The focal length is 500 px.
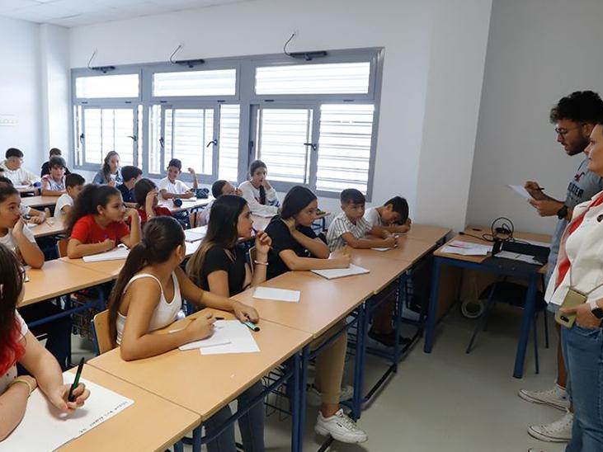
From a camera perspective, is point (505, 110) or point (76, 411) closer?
point (76, 411)

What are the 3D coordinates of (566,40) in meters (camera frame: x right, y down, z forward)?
(2.23, -1.59, 4.58)

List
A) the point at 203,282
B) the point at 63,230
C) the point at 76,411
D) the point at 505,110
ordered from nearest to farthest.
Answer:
1. the point at 76,411
2. the point at 203,282
3. the point at 63,230
4. the point at 505,110

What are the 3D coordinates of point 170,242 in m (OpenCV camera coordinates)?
(-0.51, 0.07, 1.85)

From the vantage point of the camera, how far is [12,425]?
1.18 metres

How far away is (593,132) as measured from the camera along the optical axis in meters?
1.93

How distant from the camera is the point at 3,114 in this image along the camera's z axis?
7344 millimetres

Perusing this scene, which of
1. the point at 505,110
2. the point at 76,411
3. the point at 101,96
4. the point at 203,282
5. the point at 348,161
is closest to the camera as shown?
the point at 76,411

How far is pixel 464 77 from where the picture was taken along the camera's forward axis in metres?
4.45

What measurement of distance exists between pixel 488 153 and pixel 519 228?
2.49ft

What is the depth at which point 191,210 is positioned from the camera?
18.8 feet

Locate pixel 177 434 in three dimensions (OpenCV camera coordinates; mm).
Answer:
(-330, 552, 1279)

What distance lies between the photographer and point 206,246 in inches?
93.4

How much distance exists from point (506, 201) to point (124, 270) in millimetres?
4044

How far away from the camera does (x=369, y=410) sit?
2.88m

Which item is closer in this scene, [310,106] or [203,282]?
[203,282]

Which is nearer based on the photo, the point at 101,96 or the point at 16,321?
the point at 16,321

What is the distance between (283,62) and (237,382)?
5180mm

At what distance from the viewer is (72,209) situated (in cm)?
324

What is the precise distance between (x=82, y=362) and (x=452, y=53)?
411 cm

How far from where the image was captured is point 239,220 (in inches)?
95.5

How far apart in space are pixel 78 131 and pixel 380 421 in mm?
7354

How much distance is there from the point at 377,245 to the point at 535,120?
2.08 meters
